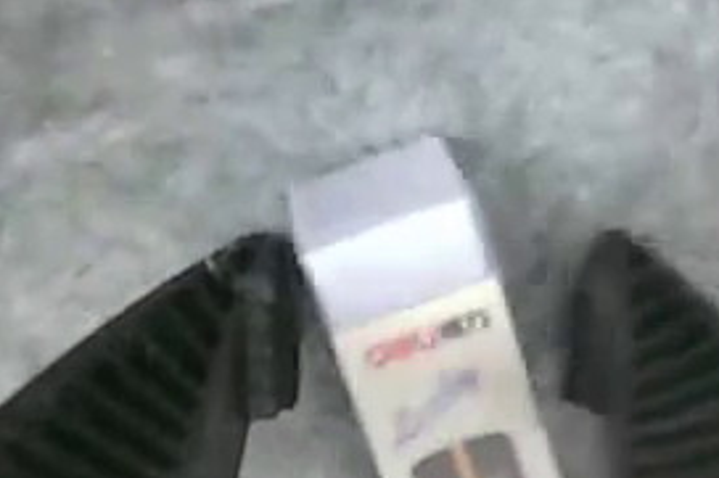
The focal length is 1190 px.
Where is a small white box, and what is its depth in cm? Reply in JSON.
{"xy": [392, 244], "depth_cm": 10.8}
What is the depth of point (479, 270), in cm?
11.0
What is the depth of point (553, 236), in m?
0.120
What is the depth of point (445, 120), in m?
0.114
